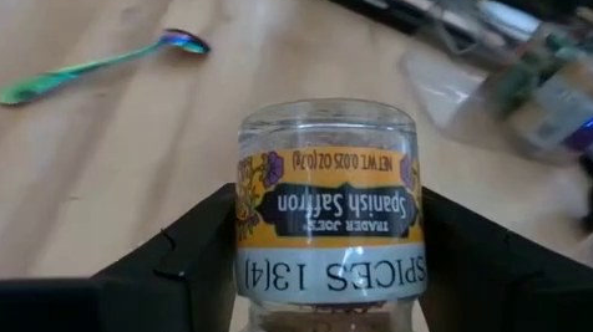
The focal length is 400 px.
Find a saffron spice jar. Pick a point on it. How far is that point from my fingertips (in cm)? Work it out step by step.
Where the fingertips would meet: at (318, 198), depth ≈ 10.9 cm
Saffron spice jar: at (329, 213), depth ≈ 7.3 cm
Forward = object depth − fingertip depth = 7.3 − 10.9 = -3.6 cm
Right of the fingertips ≈ -0.2 cm
Down from the fingertips ≈ -0.3 cm
Distance = √(forward² + right² + down²) = √((-3.6)² + (-0.2)² + (-0.3)²) = 3.6 cm
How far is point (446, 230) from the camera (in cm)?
7.7
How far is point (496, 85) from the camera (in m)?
0.519
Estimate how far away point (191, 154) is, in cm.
27.2
